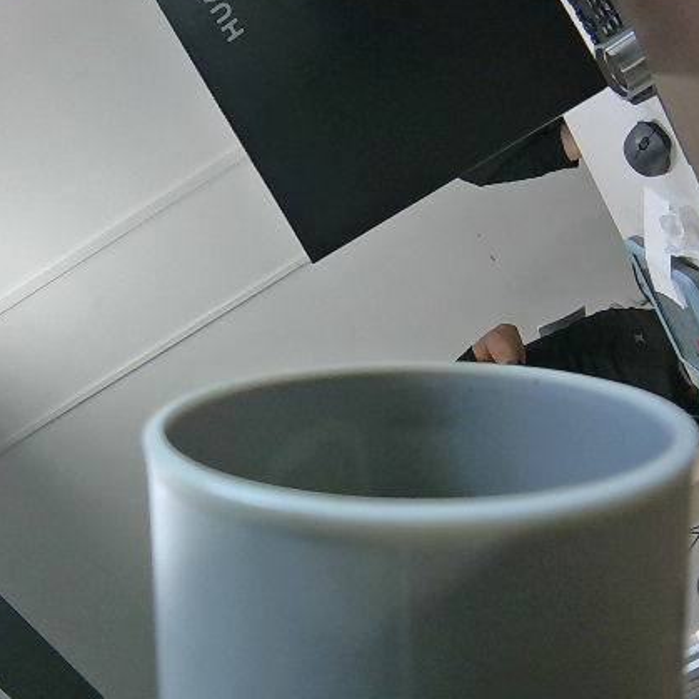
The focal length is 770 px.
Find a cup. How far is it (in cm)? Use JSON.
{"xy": [416, 559], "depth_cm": 9.2}
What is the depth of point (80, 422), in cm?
291.3
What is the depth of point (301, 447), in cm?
15.1
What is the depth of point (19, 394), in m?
2.87
